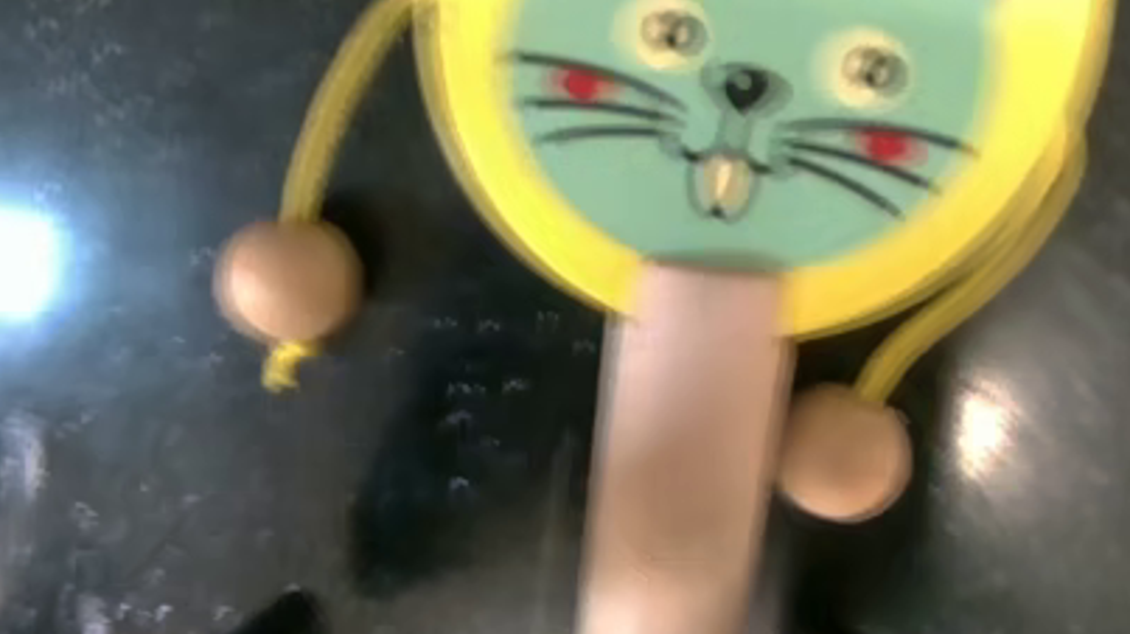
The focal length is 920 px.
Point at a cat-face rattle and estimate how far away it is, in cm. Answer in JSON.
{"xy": [716, 60], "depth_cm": 7.0}
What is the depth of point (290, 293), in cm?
8.7
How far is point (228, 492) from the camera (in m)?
0.106
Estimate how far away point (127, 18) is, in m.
0.090
